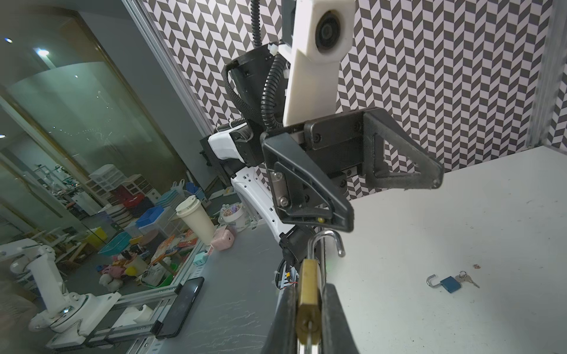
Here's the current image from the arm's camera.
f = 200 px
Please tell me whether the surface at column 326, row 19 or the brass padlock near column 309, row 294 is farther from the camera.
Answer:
surface at column 326, row 19
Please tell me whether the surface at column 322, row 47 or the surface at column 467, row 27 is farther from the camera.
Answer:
surface at column 467, row 27
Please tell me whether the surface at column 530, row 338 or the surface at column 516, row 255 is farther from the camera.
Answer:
surface at column 516, row 255
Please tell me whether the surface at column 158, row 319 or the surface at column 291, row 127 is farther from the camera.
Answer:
surface at column 158, row 319
